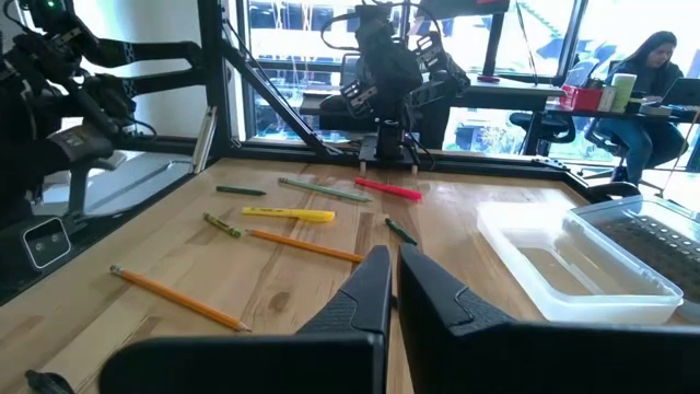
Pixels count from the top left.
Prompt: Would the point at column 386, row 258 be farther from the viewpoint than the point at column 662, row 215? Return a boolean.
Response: False

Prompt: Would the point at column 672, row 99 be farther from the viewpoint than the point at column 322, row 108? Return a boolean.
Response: True

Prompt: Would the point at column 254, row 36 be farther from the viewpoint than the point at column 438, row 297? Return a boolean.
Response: True

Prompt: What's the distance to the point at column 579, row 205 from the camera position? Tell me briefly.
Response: 61.5 cm, roughly.

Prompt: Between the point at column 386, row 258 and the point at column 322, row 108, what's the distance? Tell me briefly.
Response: Looks like 89.5 cm.

